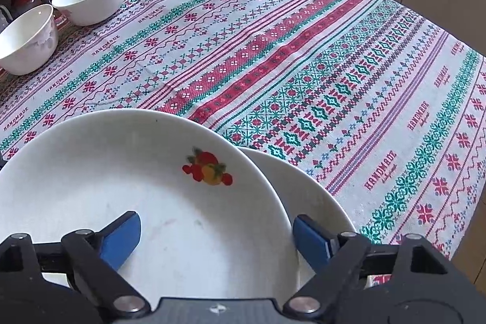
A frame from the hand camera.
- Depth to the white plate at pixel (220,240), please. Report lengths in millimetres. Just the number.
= 146
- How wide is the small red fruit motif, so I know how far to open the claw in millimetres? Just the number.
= 15
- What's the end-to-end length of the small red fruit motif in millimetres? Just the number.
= 24
